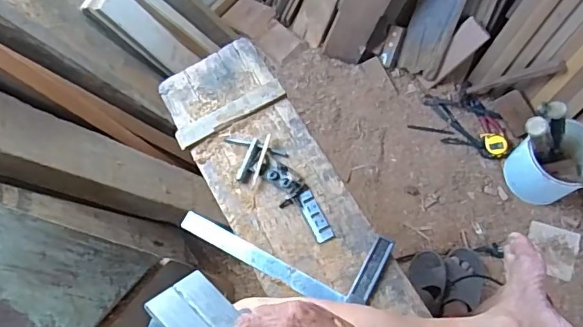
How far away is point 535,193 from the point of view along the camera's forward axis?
4.388ft

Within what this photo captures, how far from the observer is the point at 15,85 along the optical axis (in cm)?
91.4

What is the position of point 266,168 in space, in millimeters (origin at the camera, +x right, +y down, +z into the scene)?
(-41, 8, 789)

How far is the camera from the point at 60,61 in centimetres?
101.1

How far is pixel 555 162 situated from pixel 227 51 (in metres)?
0.95

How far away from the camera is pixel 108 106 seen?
3.538 ft

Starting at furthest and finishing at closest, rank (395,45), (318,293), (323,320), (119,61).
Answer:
(395,45) > (119,61) > (318,293) > (323,320)

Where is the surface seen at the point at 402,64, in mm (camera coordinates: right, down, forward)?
(332, -295, 1464)

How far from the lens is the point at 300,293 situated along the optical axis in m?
0.71

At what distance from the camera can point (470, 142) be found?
141.2cm

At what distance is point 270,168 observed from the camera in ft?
2.58

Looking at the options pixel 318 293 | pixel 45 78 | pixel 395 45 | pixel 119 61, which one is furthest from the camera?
pixel 395 45

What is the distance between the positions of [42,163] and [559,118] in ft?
3.72

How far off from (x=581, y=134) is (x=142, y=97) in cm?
108.4

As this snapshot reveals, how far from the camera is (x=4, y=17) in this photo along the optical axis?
0.91 m

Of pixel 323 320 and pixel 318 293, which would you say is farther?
pixel 318 293

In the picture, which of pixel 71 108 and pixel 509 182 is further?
pixel 509 182

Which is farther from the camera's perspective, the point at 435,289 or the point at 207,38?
the point at 207,38

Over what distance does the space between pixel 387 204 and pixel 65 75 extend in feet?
2.85

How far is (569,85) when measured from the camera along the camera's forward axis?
4.243ft

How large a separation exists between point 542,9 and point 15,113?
1.21 metres

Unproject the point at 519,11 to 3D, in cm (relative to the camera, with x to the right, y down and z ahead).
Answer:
(59.3, -39.4, 127.8)

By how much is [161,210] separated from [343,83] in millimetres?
677
